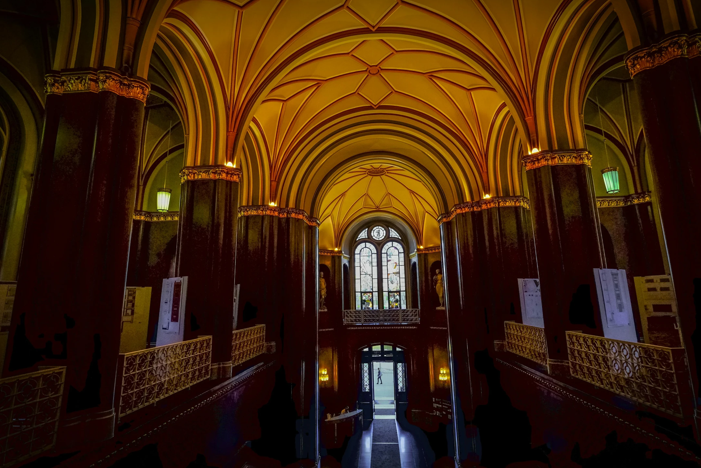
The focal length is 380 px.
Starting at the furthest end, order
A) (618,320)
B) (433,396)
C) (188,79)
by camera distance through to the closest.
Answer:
(433,396), (188,79), (618,320)

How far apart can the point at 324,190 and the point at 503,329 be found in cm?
820

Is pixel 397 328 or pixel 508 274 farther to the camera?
pixel 397 328

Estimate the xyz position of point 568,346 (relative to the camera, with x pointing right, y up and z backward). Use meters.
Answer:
(3.72, -1.91, -6.42)

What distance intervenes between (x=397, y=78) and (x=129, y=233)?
8.80 metres

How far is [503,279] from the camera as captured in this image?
1058cm

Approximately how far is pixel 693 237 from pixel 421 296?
17.4 meters

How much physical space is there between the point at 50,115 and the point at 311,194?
10056 mm

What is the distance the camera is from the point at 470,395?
1152 cm

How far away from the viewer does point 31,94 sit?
332 inches

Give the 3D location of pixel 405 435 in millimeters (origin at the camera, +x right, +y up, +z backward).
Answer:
(2517, -9069, -17133)

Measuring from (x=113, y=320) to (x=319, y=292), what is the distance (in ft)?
51.4

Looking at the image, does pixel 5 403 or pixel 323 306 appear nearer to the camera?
pixel 5 403

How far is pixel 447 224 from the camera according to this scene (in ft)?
46.1

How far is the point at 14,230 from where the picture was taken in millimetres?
8183

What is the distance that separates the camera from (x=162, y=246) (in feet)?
42.1

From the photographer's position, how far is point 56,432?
369cm

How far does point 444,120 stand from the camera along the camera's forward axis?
12.0m

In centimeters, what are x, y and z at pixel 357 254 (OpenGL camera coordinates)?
(50, -129, -2391)

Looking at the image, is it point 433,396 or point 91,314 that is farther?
point 433,396

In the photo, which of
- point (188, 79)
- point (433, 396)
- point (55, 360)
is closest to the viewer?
point (55, 360)

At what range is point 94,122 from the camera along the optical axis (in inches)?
178

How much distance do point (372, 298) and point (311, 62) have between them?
623 inches
